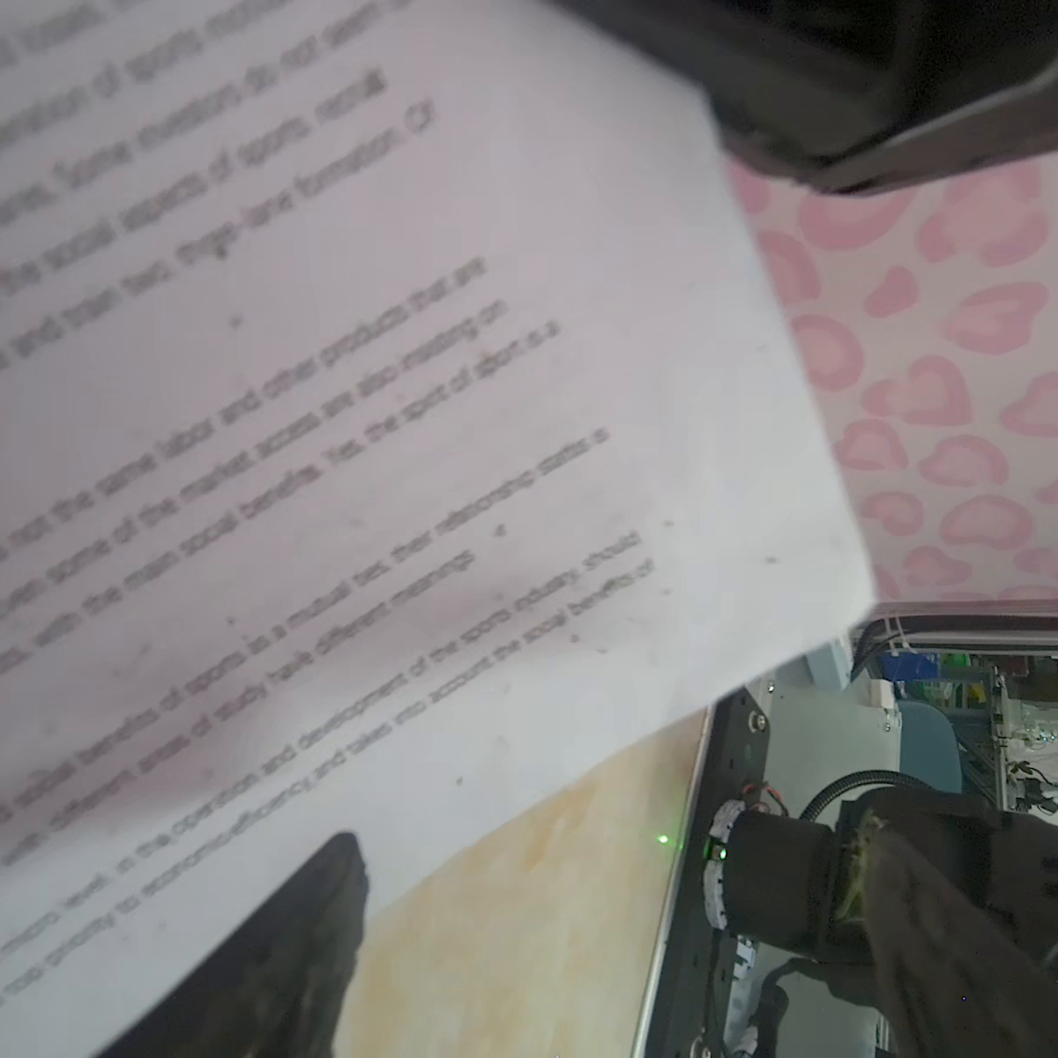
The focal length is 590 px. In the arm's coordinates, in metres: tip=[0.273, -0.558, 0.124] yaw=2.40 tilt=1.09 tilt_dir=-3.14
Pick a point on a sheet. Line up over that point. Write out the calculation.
Sheet: pixel (310, 479)
Spot straight below the gripper: (431, 826)
Gap right in the picture ~ -0.036 m
Gap up in the picture ~ 0.057 m
Picture right, in the arm's axes = (cos(yaw), sin(yaw)) = (cos(2.40), sin(2.40)) = (-0.737, 0.675)
Picture up, in the arm's axes = (-sin(yaw), cos(yaw)) = (-0.675, -0.737)
Move = gap right * picture right + gap up * picture up = -0.036 * (-0.737, 0.675) + 0.057 * (-0.675, -0.737) = (-0.012, -0.066) m
Target = tip + move = (0.273, -0.558) + (-0.012, -0.066) = (0.261, -0.624) m
Length of the move = sqrt((-0.012)**2 + (-0.066)**2) = 0.067 m
Lined up to begin with (within 0.02 m)? 0.067 >= 0.02, so no
